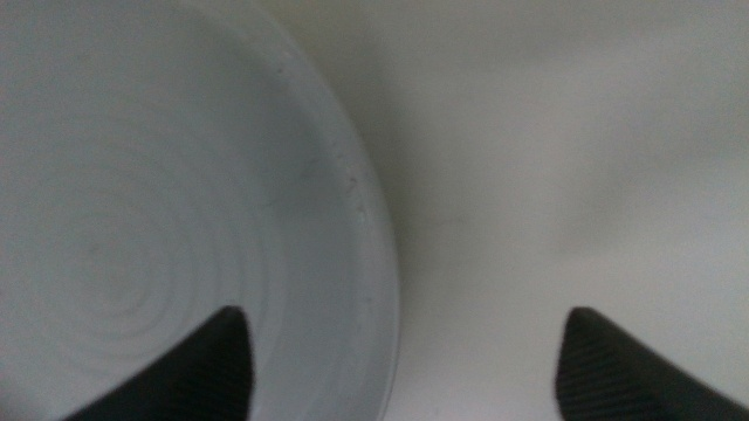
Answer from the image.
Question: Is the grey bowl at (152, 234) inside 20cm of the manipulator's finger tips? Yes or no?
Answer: yes

